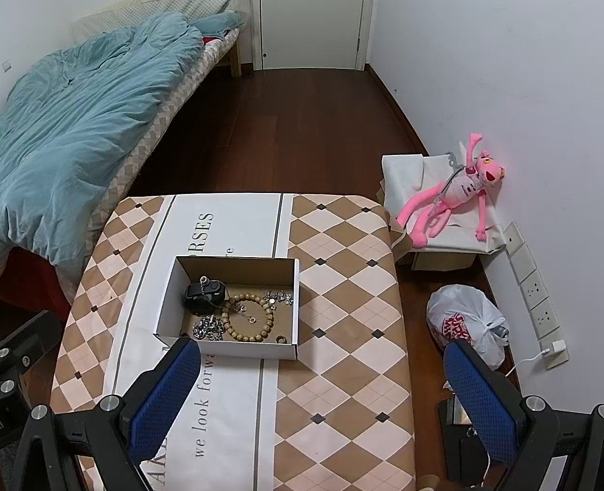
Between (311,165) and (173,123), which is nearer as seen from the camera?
(311,165)

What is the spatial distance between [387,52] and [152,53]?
1.498m

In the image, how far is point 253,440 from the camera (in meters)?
0.309

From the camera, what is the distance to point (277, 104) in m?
1.741

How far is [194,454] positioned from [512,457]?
0.381 metres

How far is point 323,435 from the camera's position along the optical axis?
1.032 feet

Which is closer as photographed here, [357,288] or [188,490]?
[188,490]

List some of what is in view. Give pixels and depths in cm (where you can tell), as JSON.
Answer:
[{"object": "plastic bag", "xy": [466, 326], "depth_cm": 65.4}, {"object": "table", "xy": [348, 361], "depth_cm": 37.5}, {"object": "silver chain", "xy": [207, 328]}, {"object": "shallow cardboard box", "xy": [167, 295], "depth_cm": 36.6}, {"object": "pink plush toy", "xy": [455, 193], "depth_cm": 84.4}, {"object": "wooden bead bracelet", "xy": [257, 335]}]

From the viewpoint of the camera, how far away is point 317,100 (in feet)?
5.833

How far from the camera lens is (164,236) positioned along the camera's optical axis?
0.508 meters

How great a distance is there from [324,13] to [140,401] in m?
2.512

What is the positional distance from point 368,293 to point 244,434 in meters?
0.273

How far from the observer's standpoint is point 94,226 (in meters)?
0.558

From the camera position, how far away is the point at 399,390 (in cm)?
34.5

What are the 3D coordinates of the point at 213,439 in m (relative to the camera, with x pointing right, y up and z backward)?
(-0.120, -0.249, -0.307)

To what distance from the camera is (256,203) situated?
556 mm

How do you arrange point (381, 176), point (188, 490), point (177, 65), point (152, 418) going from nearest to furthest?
point (152, 418) < point (188, 490) < point (177, 65) < point (381, 176)

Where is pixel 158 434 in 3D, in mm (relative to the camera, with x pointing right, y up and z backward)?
(-46, -58, -70)
